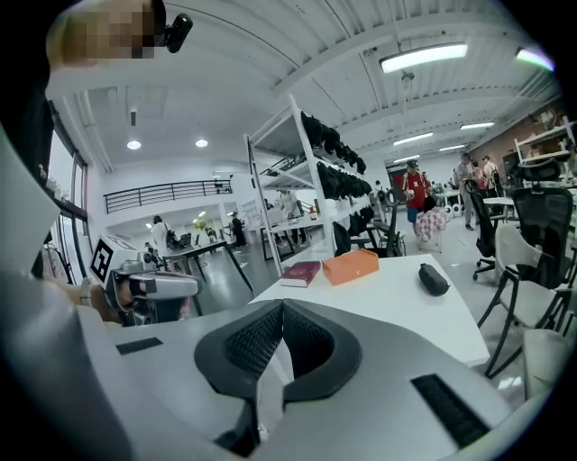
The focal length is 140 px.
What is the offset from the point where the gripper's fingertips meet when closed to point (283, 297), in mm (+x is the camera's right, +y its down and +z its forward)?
(-9, 252, 477)

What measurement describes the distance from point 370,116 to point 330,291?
346.7cm

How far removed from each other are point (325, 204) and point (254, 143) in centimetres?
91.5

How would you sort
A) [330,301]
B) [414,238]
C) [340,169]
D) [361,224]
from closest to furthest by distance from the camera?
[330,301] < [340,169] < [361,224] < [414,238]

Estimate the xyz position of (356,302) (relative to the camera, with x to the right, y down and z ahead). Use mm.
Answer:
(249, 260, 424)

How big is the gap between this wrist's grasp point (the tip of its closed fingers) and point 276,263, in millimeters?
1208

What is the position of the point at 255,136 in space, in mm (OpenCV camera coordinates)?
(-291, -874, 1094)

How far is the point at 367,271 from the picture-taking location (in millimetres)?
564

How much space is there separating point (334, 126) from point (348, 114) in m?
0.457

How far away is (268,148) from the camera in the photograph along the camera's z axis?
1271mm

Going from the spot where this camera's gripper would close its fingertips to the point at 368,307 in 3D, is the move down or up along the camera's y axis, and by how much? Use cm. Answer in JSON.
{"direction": "down", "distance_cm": 20.6}

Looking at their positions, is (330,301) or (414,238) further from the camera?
(414,238)

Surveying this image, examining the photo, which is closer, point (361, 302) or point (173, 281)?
point (173, 281)

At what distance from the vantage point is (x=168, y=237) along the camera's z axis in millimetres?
2578

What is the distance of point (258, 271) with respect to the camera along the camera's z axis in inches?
98.31

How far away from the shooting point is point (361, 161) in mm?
1862

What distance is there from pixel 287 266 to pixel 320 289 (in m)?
0.713

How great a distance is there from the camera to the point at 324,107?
6.273ft

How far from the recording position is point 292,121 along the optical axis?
912 mm

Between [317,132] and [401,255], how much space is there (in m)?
1.369

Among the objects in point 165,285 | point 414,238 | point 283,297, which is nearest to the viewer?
point 165,285

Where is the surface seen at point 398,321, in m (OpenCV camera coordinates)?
(0.321, 0.262, 0.280)

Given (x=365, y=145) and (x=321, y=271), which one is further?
(x=365, y=145)

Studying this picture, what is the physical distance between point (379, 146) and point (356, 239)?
434.2cm

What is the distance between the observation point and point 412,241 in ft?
7.387

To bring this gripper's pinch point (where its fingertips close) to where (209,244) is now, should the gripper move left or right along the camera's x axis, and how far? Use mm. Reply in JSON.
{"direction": "left", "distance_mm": 883}

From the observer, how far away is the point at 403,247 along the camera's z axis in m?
1.914
